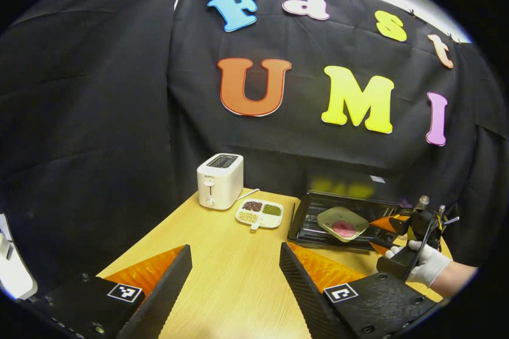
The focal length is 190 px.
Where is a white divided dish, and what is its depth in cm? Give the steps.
Location: (250, 214)
Edges: (236, 211), (282, 219)
Apparent span = √((282 − 236)² + (219 − 211)²) = 47 px
True span ≈ 14.7 cm
Distance from the camera = focal length × true span / apparent span = 190 × 14.7 / 47 = 59.4 cm
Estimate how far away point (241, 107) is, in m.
0.764
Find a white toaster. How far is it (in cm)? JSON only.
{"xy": [220, 171], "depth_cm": 57.8}
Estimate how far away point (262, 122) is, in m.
0.769
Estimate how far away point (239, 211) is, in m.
0.597
